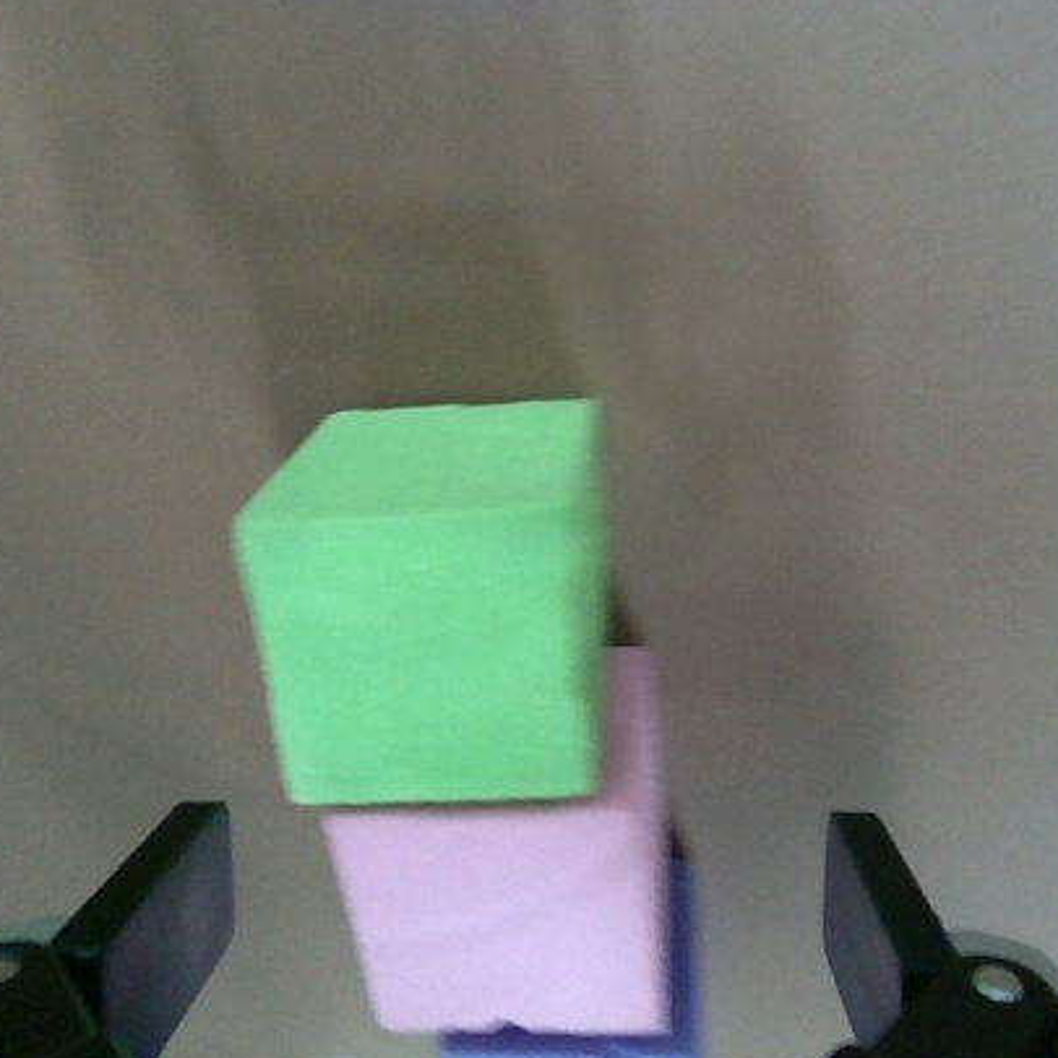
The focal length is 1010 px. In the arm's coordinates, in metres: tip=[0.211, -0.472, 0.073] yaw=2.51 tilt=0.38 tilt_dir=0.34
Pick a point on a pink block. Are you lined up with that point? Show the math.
Pink block: pixel (496, 913)
Where the gripper would land: (564, 772)
Error right in the image ~ -0.016 m
Error up in the image ~ -0.036 m
Image right, in the arm's axes = (cos(yaw), sin(yaw)) = (cos(2.51), sin(2.51)) = (-0.807, 0.590)
Image up, in the arm's axes = (-sin(yaw), cos(yaw)) = (-0.590, -0.807)
Move = error right * image right + error up * image up = -0.016 * (-0.807, 0.590) + (-0.036) * (-0.590, -0.807) = (0.034, 0.020) m
New position = tip + move = (0.211, -0.472) + (0.034, 0.020) = (0.245, -0.452) m
Distance to move = sqrt(0.034**2 + 0.020**2) = 0.039 m
Lined up (within 0.02 m)? 0.039 >= 0.02, so no
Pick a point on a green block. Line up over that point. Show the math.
Green block: pixel (420, 548)
Where the gripper would land: (564, 772)
Error right in the image ~ -0.023 m
Error up in the image ~ 0.045 m
Image right, in the arm's axes = (cos(yaw), sin(yaw)) = (cos(2.51), sin(2.51)) = (-0.807, 0.590)
Image up, in the arm's axes = (-sin(yaw), cos(yaw)) = (-0.590, -0.807)
Move = error right * image right + error up * image up = -0.023 * (-0.807, 0.590) + 0.045 * (-0.590, -0.807) = (-0.008, -0.050) m
New position = tip + move = (0.211, -0.472) + (-0.008, -0.050) = (0.203, -0.522) m
Distance to move = sqrt((-0.008)**2 + (-0.050)**2) = 0.051 m
Already lined up (within 0.02 m)? 0.051 >= 0.02, so no
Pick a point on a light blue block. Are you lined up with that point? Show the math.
Light blue block: pixel (618, 1056)
Where the gripper would land: (564, 772)
Error right in the image ~ 0.009 m
Error up in the image ~ -0.077 m
Image right, in the arm's axes = (cos(yaw), sin(yaw)) = (cos(2.51), sin(2.51)) = (-0.807, 0.590)
Image up, in the arm's axes = (-sin(yaw), cos(yaw)) = (-0.590, -0.807)
Move = error right * image right + error up * image up = 0.009 * (-0.807, 0.590) + (-0.077) * (-0.590, -0.807) = (0.038, 0.067) m
New position = tip + move = (0.211, -0.472) + (0.038, 0.067) = (0.249, -0.405) m
Distance to move = sqrt(0.038**2 + 0.067**2) = 0.077 m
Lined up (within 0.02 m)? 0.077 >= 0.02, so no
